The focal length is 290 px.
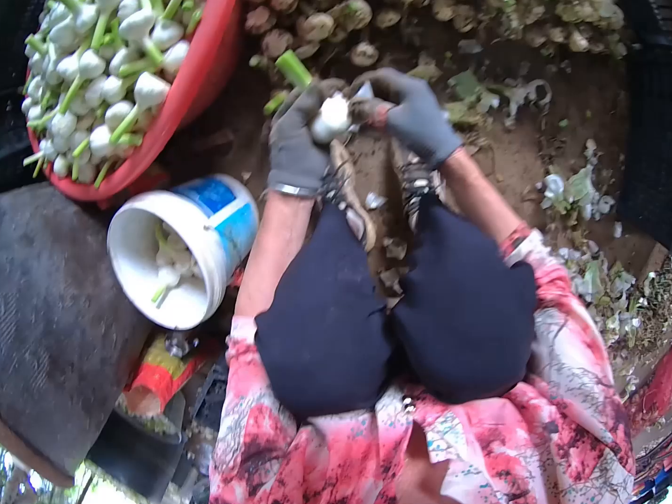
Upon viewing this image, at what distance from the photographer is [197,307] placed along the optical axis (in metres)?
0.557

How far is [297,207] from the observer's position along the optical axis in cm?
32.6

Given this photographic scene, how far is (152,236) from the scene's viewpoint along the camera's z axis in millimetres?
544

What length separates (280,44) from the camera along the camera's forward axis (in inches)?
15.47

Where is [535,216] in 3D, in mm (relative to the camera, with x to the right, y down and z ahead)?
(443, -87, 530)

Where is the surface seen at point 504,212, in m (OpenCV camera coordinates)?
(0.183, -0.046, 0.276)

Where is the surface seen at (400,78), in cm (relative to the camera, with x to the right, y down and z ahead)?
(6.7, -18.5, 26.3)

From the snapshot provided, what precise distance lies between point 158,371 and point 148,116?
566 millimetres

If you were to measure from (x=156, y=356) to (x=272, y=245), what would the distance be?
0.539 meters

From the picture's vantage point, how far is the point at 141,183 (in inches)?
21.79

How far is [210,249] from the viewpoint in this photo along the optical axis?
0.435 metres

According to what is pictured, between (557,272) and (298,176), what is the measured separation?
0.308 meters

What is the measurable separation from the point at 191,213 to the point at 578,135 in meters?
0.773

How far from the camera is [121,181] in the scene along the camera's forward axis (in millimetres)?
360

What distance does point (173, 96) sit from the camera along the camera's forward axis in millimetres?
297

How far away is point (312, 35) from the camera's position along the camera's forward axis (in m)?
0.362

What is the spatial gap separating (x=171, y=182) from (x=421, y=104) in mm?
569

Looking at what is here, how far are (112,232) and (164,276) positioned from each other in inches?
6.29
